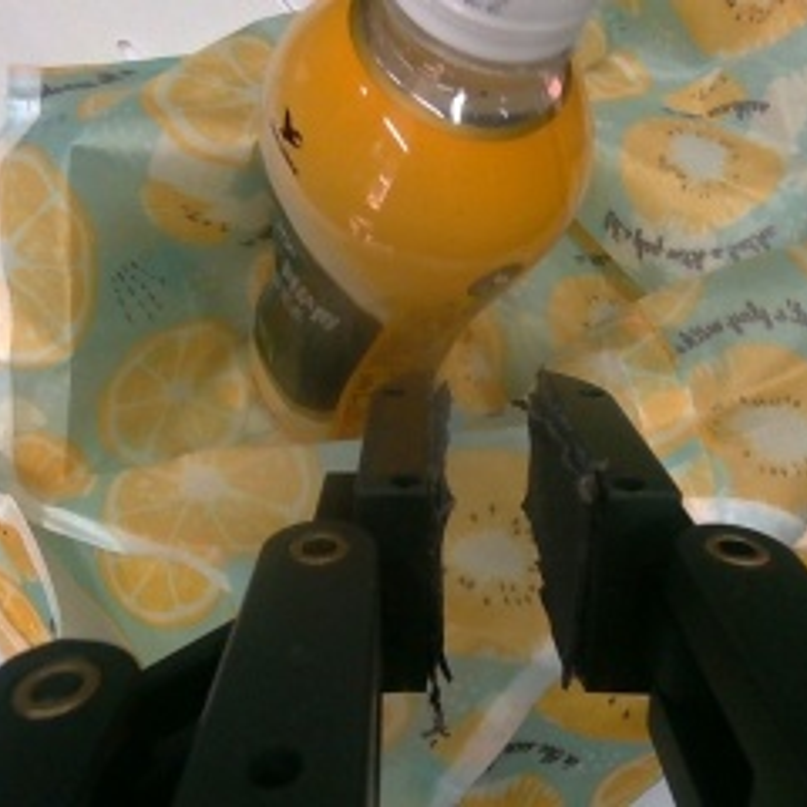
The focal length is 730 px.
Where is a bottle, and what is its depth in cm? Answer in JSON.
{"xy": [425, 186], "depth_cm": 11.6}
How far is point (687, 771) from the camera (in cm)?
6.7
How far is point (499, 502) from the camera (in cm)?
16.0
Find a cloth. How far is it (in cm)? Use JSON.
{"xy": [781, 253], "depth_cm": 18.9}
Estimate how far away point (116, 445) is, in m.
0.199
